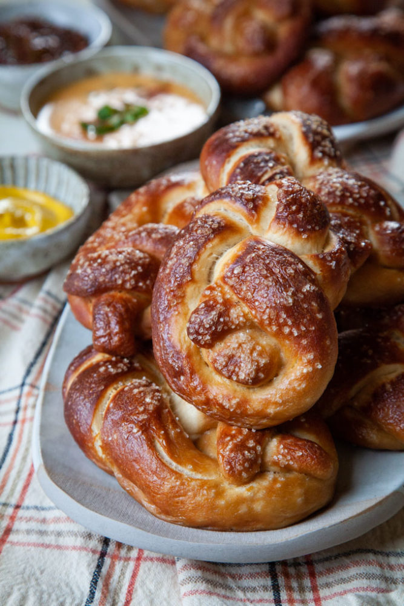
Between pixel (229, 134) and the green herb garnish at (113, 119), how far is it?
Around 17.9 cm

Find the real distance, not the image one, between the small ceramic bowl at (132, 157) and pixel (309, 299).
Around 20.8 cm

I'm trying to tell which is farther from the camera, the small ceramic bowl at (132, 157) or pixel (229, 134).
The small ceramic bowl at (132, 157)

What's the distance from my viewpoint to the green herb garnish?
Around 57.7 cm

